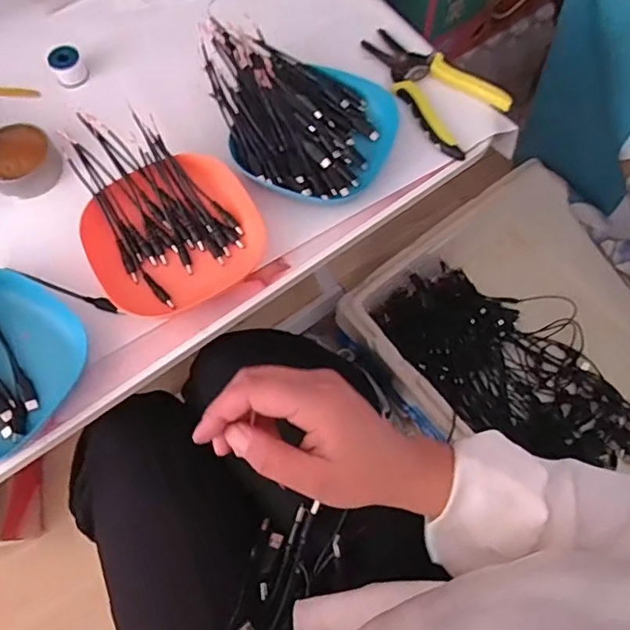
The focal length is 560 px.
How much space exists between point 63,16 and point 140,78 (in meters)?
0.121

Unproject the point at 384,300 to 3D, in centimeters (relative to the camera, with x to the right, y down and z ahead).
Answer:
(11.3, -2.4, 91.0)

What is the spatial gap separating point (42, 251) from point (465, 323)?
2.131 feet

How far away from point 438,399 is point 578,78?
0.465 metres

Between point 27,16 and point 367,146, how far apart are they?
0.386 meters

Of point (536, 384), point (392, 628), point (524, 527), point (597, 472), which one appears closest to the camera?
point (392, 628)

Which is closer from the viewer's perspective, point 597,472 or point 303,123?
point 597,472

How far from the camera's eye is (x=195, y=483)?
478mm

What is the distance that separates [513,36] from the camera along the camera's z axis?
3.220ft

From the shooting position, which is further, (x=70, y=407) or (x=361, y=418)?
(x=70, y=407)

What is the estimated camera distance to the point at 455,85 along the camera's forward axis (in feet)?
1.773

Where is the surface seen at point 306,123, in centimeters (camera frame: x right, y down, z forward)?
(-0.8, -17.2, 50.2)

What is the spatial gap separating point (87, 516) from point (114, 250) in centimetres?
22.7

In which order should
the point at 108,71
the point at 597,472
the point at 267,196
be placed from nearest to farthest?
the point at 597,472 < the point at 267,196 < the point at 108,71

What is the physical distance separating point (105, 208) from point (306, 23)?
290 mm

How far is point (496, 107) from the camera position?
1.754ft

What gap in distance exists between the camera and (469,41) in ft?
2.891

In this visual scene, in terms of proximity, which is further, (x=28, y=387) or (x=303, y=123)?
(x=303, y=123)

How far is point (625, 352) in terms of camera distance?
90.3cm

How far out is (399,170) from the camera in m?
0.506

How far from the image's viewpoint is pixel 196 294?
1.523ft

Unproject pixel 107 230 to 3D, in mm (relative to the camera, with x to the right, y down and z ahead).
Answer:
(-174, -71, 470)

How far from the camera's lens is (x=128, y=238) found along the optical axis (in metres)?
0.475
